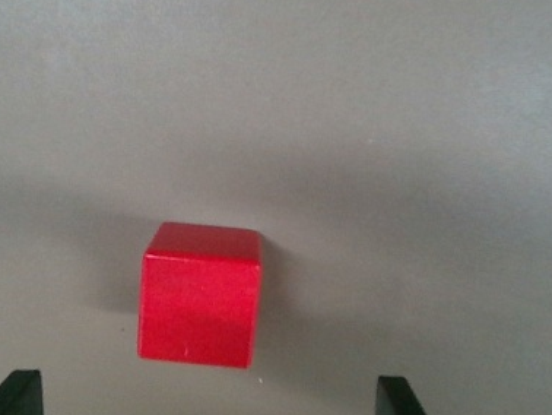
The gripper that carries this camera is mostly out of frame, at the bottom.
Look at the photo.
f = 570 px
1. gripper axis vs the red block: inside 13 millimeters? Reply YES or NO.
NO
2. How far does the arm still need to advance before the fingertips are even with the red block?
65 millimeters
